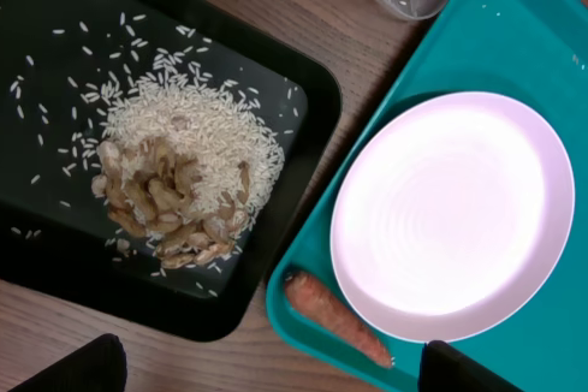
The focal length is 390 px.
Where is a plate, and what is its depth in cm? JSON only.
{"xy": [456, 205], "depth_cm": 28.8}
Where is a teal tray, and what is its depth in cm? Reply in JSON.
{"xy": [530, 49], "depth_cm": 27.0}
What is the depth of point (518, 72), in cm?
27.3
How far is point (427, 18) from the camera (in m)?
0.247
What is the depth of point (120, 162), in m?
0.244
